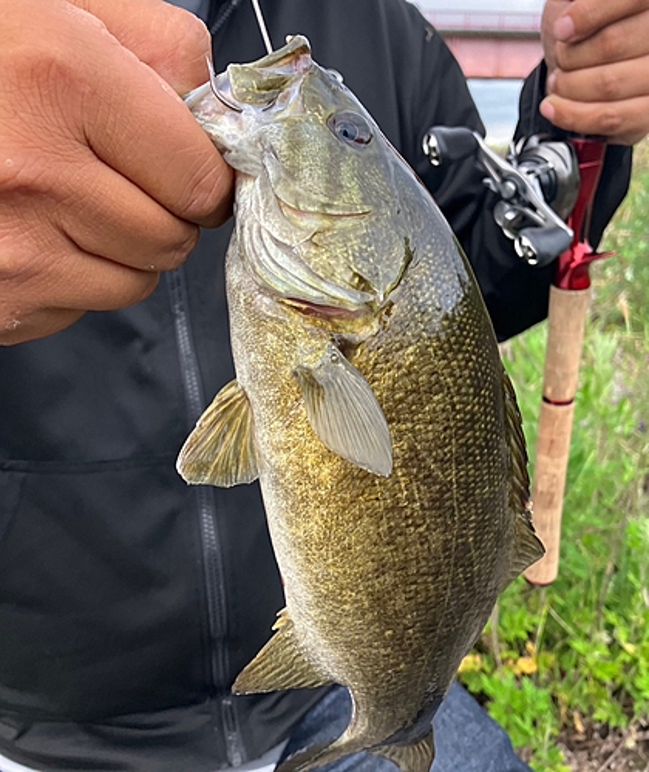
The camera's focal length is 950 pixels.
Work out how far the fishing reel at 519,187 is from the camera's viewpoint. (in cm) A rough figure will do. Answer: 57
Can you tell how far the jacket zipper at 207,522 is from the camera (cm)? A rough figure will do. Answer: 56
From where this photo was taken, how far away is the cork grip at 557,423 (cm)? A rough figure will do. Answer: 66
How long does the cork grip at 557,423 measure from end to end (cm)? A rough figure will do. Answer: 21
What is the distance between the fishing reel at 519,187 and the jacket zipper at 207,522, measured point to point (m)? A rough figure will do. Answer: 0.27
